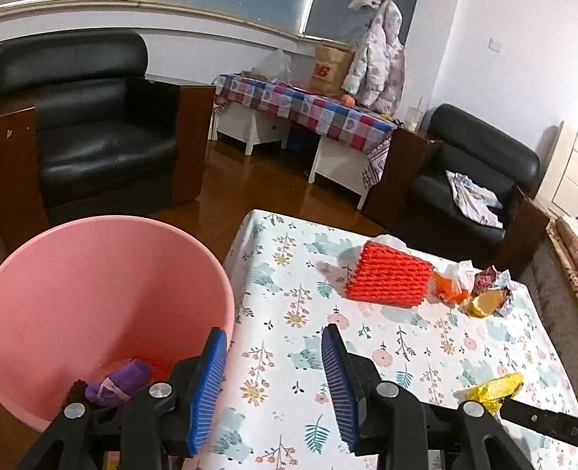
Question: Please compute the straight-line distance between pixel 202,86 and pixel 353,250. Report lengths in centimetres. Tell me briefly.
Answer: I'd say 97.2 cm.

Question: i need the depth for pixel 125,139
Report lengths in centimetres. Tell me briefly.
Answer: The depth is 94.9 cm.

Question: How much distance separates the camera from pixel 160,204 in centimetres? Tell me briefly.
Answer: That's 118.0 cm.

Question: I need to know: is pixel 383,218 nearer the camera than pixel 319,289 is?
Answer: no

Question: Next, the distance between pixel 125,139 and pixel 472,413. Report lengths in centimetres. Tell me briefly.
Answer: Roughly 117.7 cm.

